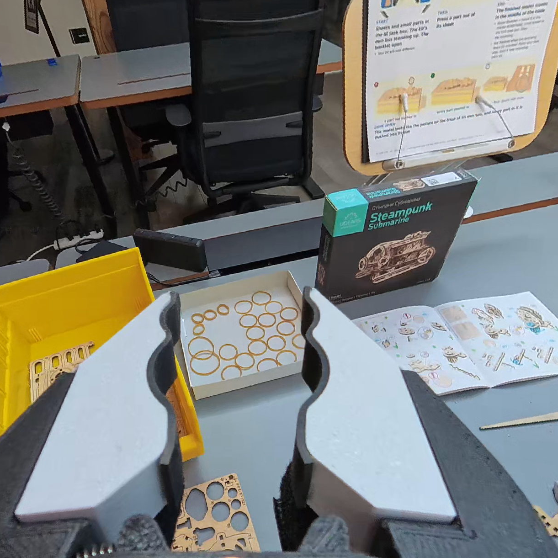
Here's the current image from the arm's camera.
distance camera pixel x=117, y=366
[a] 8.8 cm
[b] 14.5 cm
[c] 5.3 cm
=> a
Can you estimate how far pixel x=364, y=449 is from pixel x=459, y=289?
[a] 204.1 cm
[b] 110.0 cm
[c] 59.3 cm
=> c
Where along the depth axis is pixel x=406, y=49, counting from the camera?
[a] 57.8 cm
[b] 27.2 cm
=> a
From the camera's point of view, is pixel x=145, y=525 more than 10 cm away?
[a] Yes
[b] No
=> b
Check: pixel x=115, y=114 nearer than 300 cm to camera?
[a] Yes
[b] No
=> a
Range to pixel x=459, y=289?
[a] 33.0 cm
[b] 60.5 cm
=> b
